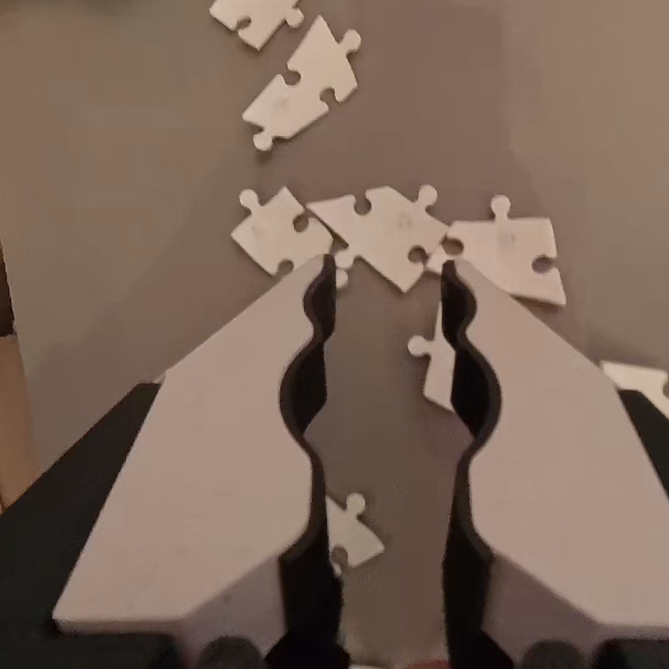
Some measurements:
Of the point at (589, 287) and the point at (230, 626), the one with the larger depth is the point at (589, 287).
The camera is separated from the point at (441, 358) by 178 millimeters.
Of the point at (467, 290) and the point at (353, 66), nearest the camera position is the point at (467, 290).
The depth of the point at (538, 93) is 180 millimeters.
